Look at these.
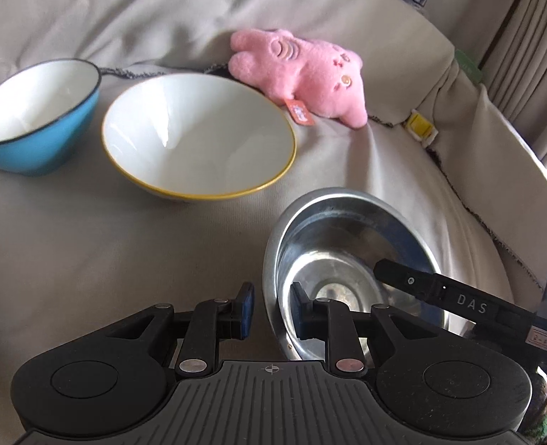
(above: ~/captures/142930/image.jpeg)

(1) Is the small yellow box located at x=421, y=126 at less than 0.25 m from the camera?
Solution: no
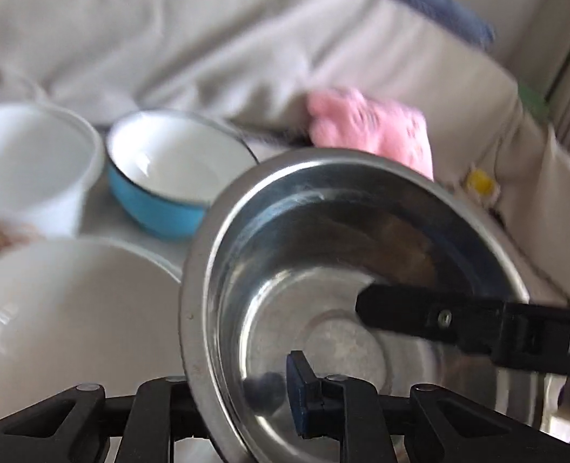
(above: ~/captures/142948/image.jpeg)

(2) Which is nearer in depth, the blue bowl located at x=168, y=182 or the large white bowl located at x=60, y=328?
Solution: the large white bowl
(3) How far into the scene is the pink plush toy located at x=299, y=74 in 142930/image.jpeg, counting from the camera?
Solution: ~0.342 m
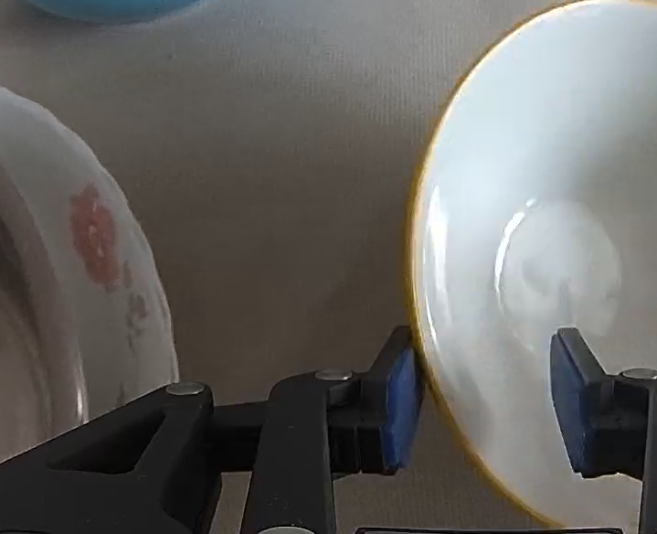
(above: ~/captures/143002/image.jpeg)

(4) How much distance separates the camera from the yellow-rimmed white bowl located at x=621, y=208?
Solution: ~0.165 m
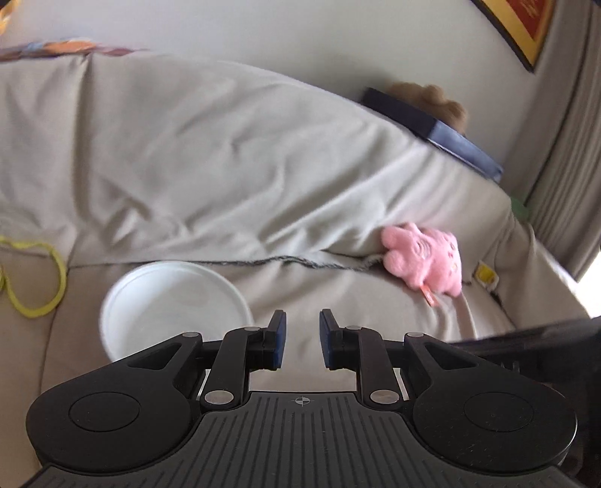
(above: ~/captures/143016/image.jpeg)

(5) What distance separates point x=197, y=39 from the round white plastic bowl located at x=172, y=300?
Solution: ~0.485 m
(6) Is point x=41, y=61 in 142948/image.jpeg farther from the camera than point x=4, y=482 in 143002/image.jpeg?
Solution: yes
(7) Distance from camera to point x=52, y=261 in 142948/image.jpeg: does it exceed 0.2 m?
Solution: yes
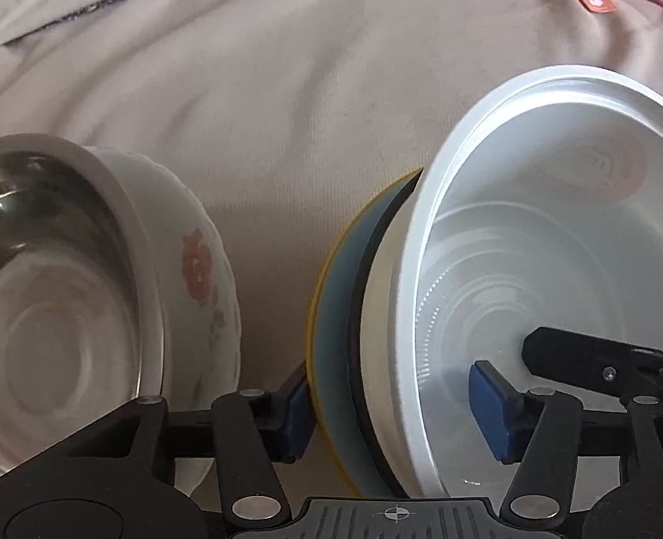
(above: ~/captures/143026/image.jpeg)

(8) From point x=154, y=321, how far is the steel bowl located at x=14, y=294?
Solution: ~0.115 m
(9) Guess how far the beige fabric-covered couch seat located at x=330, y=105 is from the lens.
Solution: ~0.255 m
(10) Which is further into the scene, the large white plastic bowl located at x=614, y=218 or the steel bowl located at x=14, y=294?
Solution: the steel bowl
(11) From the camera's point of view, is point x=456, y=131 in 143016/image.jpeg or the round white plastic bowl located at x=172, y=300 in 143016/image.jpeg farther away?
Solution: point x=456, y=131 in 143016/image.jpeg
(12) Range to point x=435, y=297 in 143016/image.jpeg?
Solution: ~0.559 m
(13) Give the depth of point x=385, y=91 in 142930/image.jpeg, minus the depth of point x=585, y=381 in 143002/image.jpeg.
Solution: 0.389 m
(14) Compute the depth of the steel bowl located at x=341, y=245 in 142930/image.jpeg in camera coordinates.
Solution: ~0.210 m
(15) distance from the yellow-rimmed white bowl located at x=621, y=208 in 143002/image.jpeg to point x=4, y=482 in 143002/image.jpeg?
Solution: ~0.153 m
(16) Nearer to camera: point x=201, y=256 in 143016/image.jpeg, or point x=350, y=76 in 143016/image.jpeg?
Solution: point x=201, y=256 in 143016/image.jpeg
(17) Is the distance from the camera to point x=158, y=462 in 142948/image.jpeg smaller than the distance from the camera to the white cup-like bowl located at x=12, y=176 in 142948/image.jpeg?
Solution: yes
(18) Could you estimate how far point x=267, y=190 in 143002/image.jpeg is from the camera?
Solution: ~0.235 m
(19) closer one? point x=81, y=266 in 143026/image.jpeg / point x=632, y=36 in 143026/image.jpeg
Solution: point x=81, y=266 in 143026/image.jpeg
